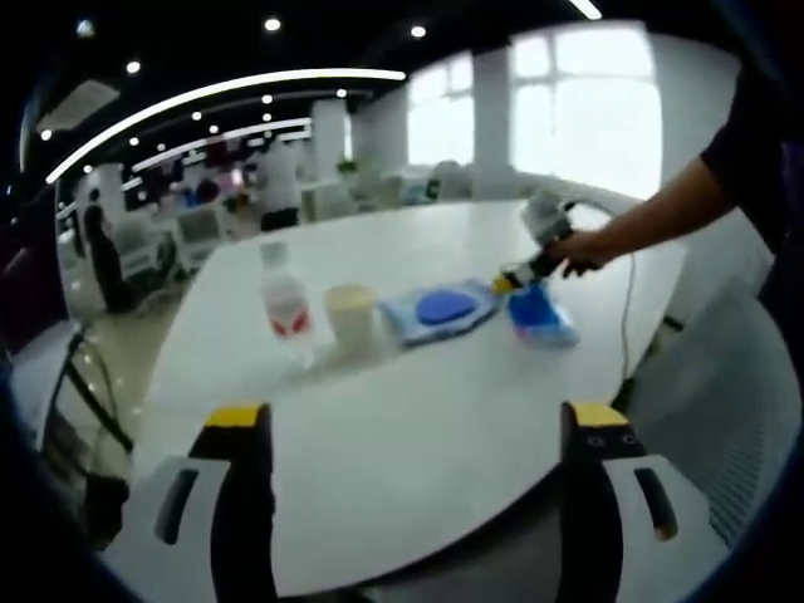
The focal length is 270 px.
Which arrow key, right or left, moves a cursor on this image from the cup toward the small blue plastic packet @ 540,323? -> Right.
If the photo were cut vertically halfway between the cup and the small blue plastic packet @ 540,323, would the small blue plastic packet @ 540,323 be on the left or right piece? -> Right.
